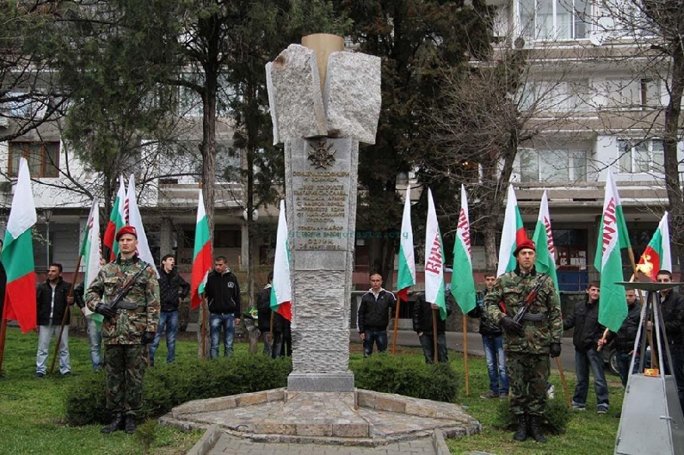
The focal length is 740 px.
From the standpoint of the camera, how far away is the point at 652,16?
41.1 ft

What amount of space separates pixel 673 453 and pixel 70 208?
1104 inches

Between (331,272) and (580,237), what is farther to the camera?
(580,237)

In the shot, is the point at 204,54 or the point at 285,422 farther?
the point at 204,54

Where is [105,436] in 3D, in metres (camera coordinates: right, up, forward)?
(-2.33, -2.06, 7.24)

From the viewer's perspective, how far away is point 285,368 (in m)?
9.70

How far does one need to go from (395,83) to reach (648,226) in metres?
15.6

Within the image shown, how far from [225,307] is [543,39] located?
1489 cm

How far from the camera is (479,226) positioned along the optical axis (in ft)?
72.6

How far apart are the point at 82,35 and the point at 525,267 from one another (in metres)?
11.0

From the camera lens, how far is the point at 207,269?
12.0 m

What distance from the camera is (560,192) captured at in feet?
95.9

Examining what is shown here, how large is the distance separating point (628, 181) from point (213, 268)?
67.4 feet

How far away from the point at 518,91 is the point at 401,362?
12440 millimetres

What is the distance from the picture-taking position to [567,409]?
318 inches

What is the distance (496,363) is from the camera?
35.7 ft

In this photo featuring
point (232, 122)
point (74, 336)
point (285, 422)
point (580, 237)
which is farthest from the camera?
point (580, 237)

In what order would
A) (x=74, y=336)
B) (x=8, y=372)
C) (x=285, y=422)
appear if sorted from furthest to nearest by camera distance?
(x=74, y=336) > (x=8, y=372) > (x=285, y=422)

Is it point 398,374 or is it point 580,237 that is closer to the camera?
point 398,374

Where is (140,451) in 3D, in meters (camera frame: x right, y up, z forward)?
(-1.78, -1.98, 6.49)

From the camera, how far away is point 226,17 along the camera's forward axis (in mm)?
15656

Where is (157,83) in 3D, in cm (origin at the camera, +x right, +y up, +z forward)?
(-389, 304, 1554)

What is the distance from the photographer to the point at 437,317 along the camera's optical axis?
11.8 metres
